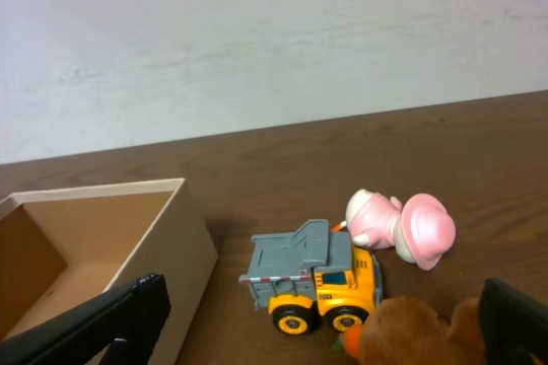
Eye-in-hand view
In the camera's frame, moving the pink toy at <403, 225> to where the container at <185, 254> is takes 185 millimetres left, 25 millimetres down and 1 millimetre forward.
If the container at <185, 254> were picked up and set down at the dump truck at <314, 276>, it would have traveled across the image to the right.
